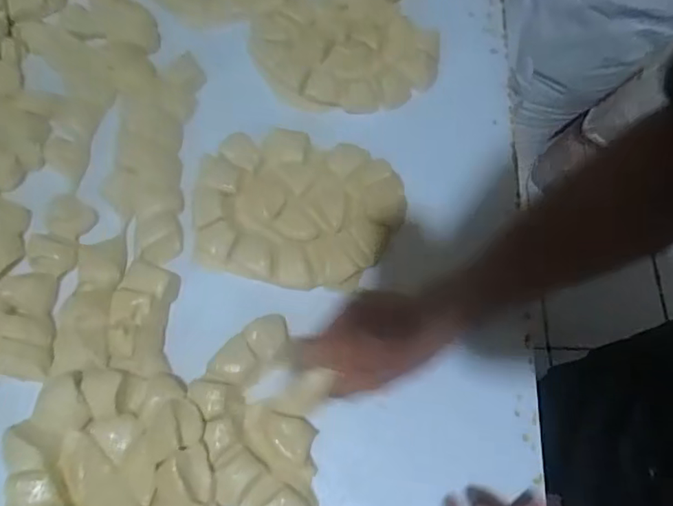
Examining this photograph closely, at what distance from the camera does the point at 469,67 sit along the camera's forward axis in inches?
26.72

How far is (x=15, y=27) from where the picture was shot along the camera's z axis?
2.217 feet

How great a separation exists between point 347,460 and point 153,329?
0.737ft

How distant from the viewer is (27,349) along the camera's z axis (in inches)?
20.23

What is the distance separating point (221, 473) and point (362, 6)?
22.15 inches

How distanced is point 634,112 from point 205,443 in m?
1.190

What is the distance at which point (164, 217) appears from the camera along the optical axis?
0.578m

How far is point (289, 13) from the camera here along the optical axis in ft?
2.248

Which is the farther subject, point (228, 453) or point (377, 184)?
point (377, 184)

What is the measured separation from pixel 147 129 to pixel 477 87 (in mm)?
396

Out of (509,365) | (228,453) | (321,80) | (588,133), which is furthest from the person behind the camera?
(588,133)

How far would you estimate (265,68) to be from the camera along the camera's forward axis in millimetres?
653

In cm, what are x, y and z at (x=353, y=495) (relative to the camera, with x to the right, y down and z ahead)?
(1.6, 22.4, 50.5)

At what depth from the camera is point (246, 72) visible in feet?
2.472

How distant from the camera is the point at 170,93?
64.5 cm

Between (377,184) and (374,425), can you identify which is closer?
(374,425)

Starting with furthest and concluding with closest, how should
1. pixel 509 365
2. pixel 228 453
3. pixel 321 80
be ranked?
pixel 321 80, pixel 509 365, pixel 228 453

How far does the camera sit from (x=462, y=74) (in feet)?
2.200

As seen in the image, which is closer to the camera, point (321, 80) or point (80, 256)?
point (80, 256)

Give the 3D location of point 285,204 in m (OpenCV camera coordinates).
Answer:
(-0.055, -0.052, 0.590)

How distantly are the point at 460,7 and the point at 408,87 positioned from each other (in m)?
0.159

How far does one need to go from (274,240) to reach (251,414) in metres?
0.178

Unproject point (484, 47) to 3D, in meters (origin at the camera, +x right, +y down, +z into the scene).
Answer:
(0.187, -0.260, 0.696)
